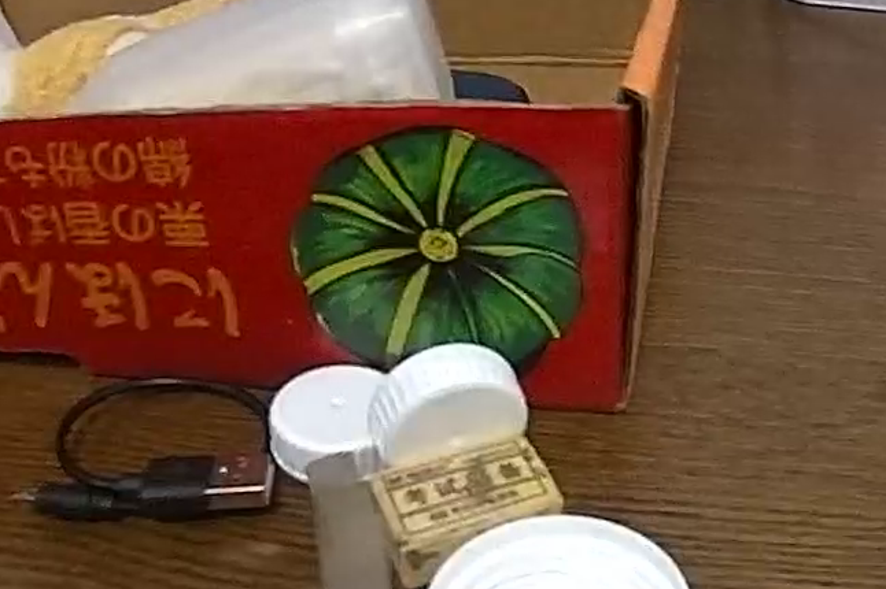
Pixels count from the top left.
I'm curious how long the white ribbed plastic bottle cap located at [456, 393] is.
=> 27 mm
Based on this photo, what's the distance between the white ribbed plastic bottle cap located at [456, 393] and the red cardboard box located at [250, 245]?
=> 55 mm
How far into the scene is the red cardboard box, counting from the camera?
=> 197 mm
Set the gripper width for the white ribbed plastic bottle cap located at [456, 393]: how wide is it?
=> 19 mm
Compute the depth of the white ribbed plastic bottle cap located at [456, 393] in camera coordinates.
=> 183 mm
